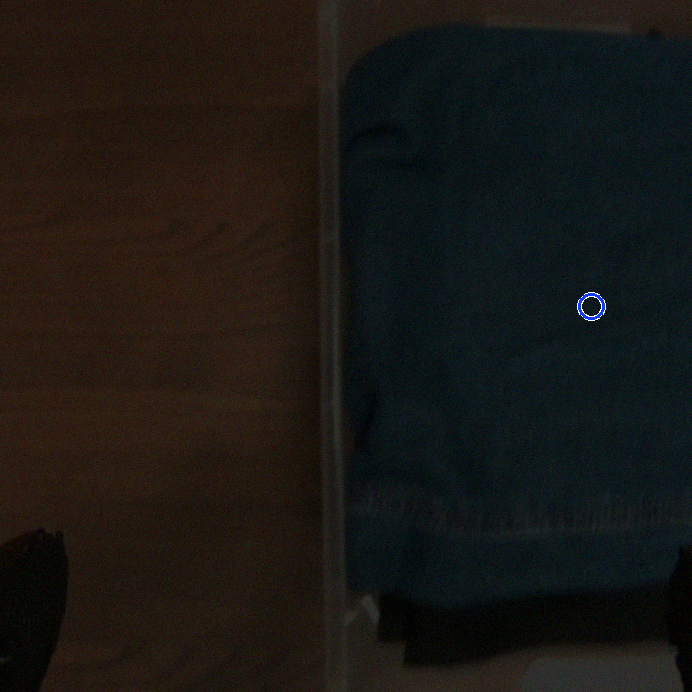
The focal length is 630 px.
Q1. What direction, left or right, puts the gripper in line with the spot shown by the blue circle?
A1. Right

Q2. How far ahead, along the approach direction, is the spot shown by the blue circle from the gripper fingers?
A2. 22.2 cm

